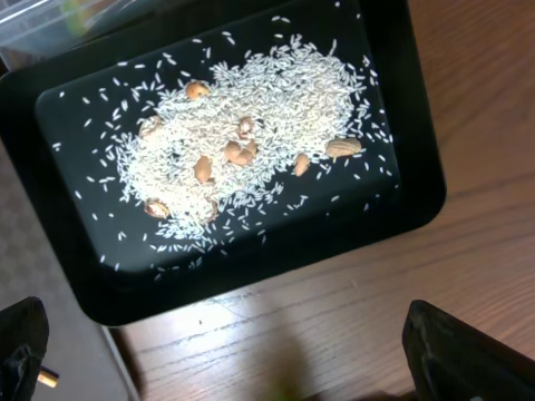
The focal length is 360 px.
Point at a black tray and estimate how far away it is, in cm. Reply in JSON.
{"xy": [391, 201], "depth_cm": 29.0}
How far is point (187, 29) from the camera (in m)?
0.253
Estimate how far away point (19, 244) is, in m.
0.287
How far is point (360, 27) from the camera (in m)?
0.263
